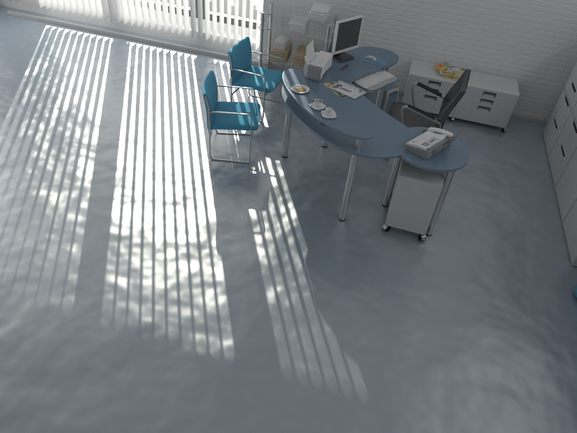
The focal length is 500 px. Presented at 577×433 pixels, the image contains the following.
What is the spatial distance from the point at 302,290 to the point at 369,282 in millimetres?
540

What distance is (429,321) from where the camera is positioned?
3.66 m

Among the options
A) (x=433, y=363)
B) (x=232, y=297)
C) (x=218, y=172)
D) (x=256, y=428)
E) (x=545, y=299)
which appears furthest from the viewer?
(x=218, y=172)

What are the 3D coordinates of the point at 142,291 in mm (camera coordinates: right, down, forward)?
(-1064, 545, 3649)

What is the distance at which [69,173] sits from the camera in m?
4.60

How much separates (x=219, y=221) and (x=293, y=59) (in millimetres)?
2681

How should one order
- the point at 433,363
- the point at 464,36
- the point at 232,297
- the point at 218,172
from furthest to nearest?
1. the point at 464,36
2. the point at 218,172
3. the point at 232,297
4. the point at 433,363

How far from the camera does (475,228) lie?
14.8 ft

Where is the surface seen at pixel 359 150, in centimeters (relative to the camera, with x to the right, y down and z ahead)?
(55, -52, 392)

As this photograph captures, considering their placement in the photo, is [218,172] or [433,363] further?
[218,172]

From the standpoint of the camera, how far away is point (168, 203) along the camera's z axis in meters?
4.40

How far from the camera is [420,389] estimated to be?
3.24 metres

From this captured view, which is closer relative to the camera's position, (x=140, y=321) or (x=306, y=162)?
(x=140, y=321)

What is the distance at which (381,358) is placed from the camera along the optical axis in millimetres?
3392

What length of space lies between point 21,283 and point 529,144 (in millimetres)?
5280

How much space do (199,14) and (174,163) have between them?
272 centimetres

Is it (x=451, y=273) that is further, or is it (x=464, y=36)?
(x=464, y=36)

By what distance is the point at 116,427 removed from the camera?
2.89 m

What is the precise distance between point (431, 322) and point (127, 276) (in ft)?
7.46

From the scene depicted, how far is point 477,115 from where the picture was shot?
19.1 feet

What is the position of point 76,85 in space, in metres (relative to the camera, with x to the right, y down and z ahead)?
(-2.47, -1.53, 5.83)

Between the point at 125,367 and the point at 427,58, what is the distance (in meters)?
4.86

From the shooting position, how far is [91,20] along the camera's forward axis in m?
7.17
